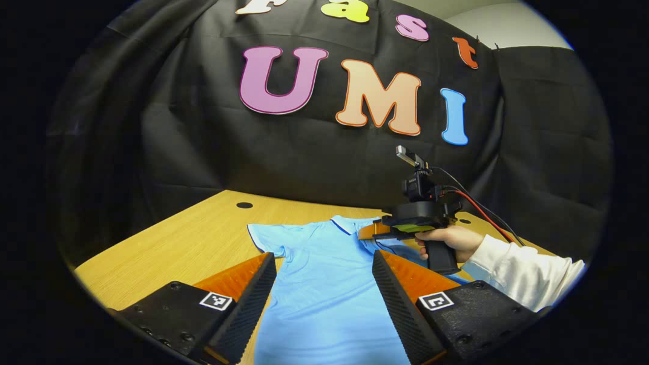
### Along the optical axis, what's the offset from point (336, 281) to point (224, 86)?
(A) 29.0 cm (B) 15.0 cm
(A) 29.0 cm

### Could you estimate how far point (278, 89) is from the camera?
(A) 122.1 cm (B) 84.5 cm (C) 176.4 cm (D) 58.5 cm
(D) 58.5 cm

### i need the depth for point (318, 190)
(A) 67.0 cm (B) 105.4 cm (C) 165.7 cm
(A) 67.0 cm

